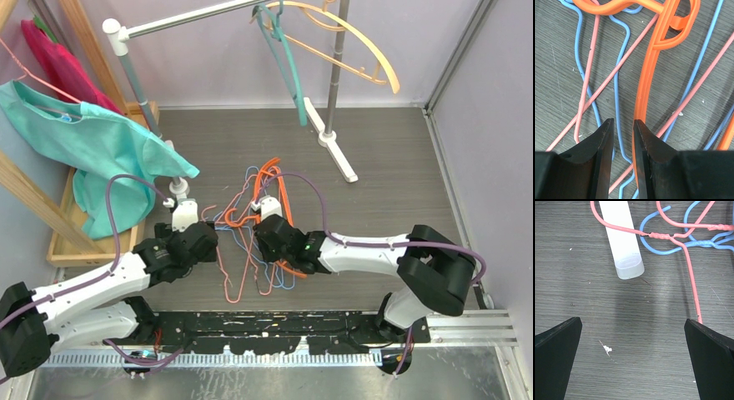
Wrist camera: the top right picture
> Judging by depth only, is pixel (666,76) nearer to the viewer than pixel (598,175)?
No.
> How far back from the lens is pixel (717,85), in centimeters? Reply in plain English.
Depth: 17.7 cm.
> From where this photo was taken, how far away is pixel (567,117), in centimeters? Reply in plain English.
Estimated at 19.0 cm.
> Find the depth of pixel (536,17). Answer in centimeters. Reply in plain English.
Pixel (536,17) sits about 18.5 cm away.
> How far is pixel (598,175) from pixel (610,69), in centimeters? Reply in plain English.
Around 12.6 cm.
